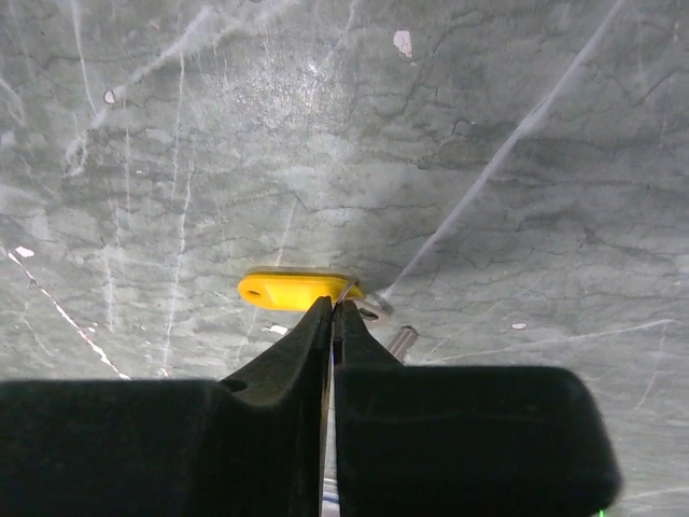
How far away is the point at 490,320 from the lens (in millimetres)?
155

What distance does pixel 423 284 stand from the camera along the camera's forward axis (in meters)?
0.15

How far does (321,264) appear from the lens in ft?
0.49

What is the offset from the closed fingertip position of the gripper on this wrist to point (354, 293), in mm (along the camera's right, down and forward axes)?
(4, -3, 6)

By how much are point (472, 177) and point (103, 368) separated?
0.837 ft

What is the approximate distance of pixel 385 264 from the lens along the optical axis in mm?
142

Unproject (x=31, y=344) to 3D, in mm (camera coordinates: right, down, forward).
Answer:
(-193, 53, 252)

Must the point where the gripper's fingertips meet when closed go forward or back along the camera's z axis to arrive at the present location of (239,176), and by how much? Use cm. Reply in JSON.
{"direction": "back", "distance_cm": 2.5}

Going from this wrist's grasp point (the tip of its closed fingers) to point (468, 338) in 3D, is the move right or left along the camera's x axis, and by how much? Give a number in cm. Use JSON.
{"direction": "right", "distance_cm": 4.9}

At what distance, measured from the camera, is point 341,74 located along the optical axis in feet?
0.32

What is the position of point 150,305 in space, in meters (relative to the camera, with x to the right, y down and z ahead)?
(-0.092, 0.023, 0.191)

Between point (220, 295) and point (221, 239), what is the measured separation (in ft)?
0.12

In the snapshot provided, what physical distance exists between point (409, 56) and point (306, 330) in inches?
2.77

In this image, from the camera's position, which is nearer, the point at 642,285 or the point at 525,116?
the point at 525,116

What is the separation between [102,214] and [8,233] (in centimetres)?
5.4

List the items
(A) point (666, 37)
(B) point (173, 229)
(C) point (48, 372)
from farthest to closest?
(C) point (48, 372) → (B) point (173, 229) → (A) point (666, 37)

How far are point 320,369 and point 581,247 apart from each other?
0.280 ft

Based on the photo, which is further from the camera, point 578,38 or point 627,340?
point 627,340

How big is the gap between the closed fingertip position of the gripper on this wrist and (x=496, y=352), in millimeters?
68

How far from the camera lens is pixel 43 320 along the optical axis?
224mm

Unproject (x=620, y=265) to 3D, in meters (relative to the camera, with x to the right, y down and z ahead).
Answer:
(0.079, 0.003, 0.124)

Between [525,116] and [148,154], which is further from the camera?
[148,154]

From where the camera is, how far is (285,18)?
0.09m

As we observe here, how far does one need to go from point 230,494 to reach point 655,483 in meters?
0.30

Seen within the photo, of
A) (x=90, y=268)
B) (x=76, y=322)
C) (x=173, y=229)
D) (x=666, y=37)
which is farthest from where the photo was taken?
(x=76, y=322)

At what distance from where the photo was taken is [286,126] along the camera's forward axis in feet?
0.36

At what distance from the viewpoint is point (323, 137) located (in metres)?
0.11
